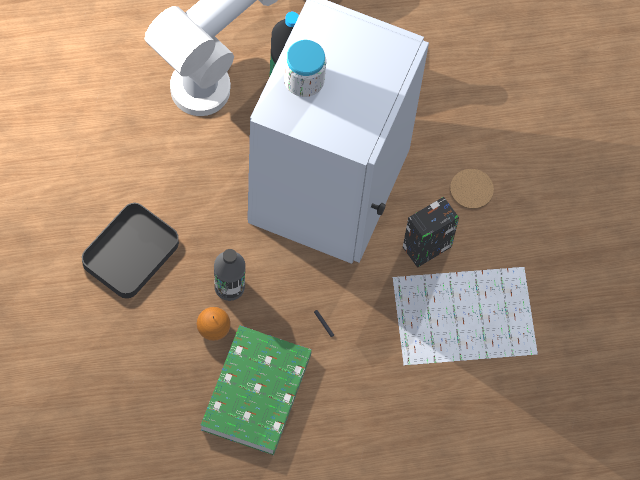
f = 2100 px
<question>What is the depth value of the jar near (305,68), in metres? A rough figure will do.</question>
<answer>Depth: 4.2 meters.</answer>
<question>Say the depth of the bottle near (229,275). (in metres) A rough figure will do.</question>
<answer>4.5 meters, roughly.</answer>
<question>Distance of the jar near (305,68) relative to the bottle near (229,275), in metres? A rough figure will do.</question>
<answer>It comes to 0.6 meters.</answer>
